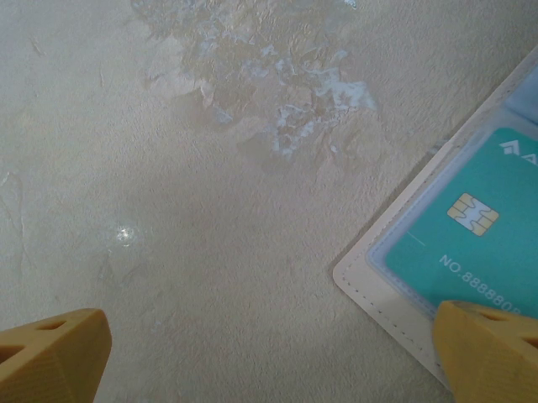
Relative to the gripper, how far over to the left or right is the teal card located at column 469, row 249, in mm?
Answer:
59 millimetres right, approximately.
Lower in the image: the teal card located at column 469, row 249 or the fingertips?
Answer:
In the image, the fingertips appear lower than the teal card located at column 469, row 249.
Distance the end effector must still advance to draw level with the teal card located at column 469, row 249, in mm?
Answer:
The teal card located at column 469, row 249 is 11 millimetres ahead.
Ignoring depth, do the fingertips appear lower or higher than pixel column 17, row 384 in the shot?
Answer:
In the shot, the fingertips appear higher than pixel column 17, row 384.
